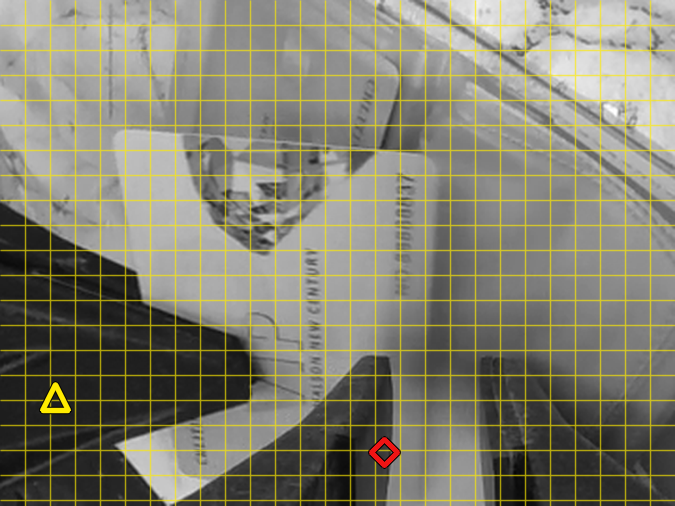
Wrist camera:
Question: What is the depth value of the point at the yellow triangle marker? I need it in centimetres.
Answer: 16.6 centimeters

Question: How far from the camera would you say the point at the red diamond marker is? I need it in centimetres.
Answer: 13.2 centimeters

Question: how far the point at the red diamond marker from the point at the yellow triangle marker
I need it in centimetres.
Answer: 6.9 centimeters

